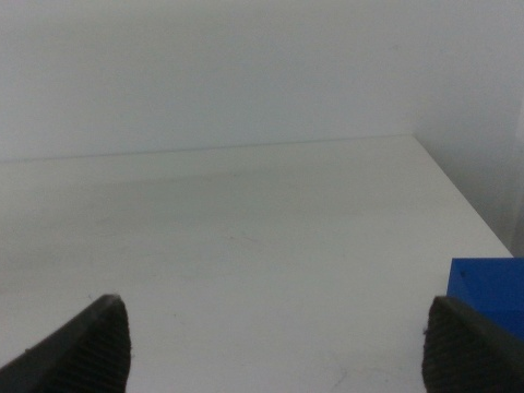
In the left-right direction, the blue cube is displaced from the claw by 0.14 m right.
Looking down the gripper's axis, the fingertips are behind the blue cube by 0.14 m.
